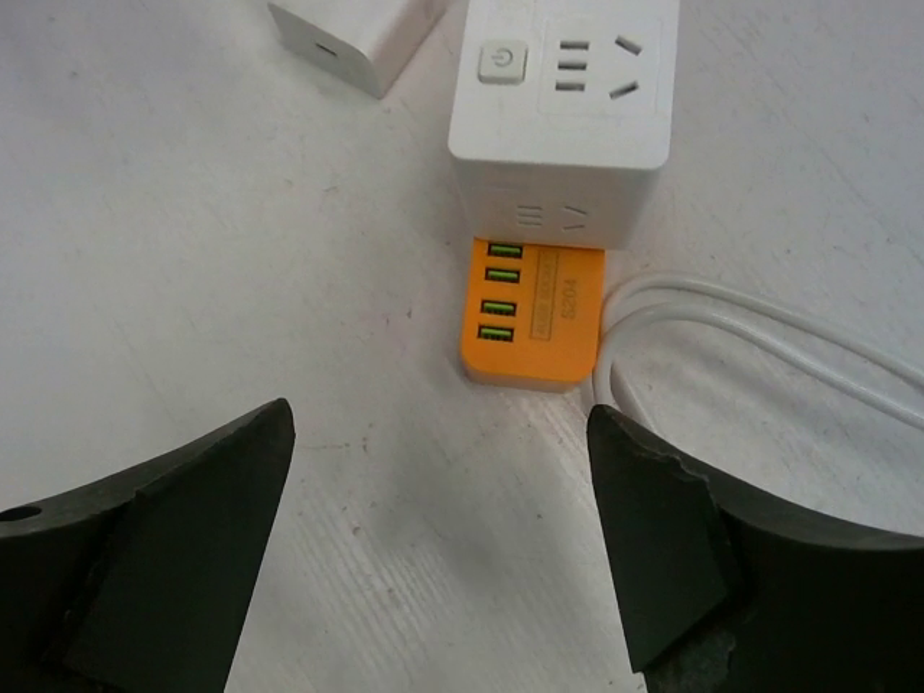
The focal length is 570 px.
If a cursor that belongs on the orange socket block at [534, 303] sat on the small white charger block at [364, 42] instead, which way would it be off, left or right? Format: JSON
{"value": "left"}
Trimming the picture from its right side, which would disappear sooner: the orange socket block at [534, 303] or the small white charger block at [364, 42]? Format: JSON
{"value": "the orange socket block"}
